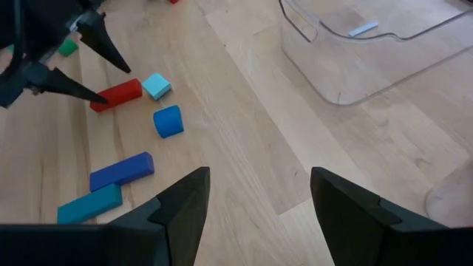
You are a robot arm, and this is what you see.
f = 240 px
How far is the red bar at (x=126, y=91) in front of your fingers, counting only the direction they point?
9.7 inches
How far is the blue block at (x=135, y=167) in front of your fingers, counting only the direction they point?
6.1 inches
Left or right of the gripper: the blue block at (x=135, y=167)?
Left
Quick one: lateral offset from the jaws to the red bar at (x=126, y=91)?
Left 6.8 inches
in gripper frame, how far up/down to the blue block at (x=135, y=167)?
Down 3.1 inches
